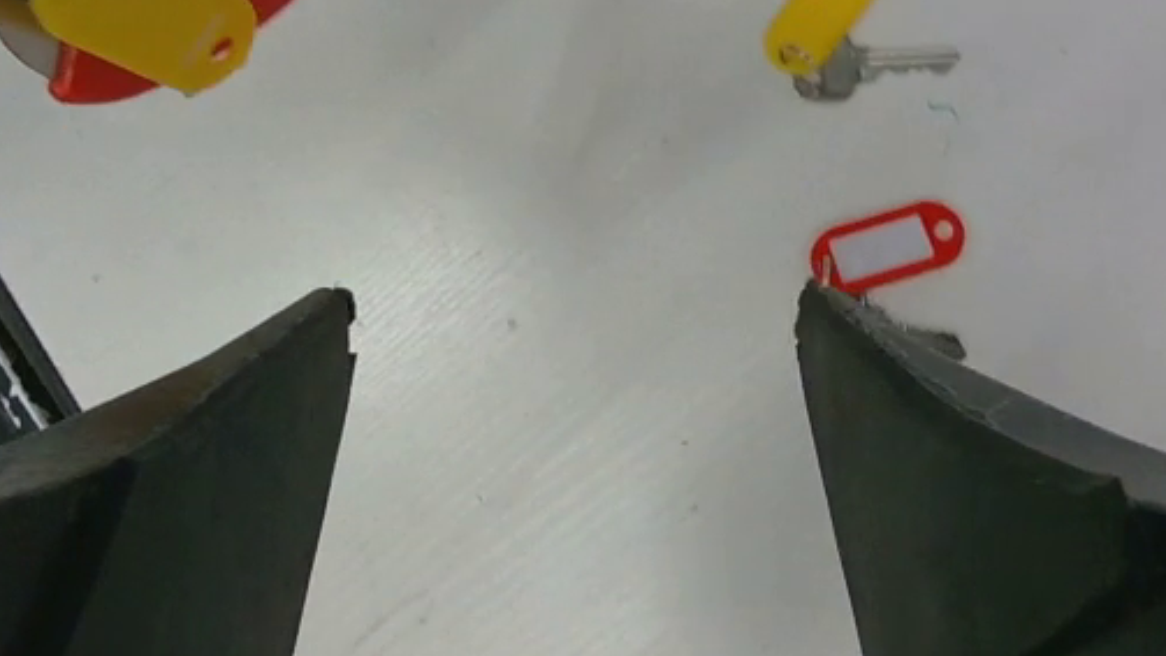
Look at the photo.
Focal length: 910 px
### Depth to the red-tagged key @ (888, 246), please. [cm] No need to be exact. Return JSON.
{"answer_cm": 29}

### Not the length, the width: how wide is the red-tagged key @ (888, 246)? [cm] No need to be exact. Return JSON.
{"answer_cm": 2}

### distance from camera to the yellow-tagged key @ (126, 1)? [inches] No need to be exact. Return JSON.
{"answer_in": 6}

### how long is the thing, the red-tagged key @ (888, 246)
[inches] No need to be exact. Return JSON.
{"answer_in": 2}

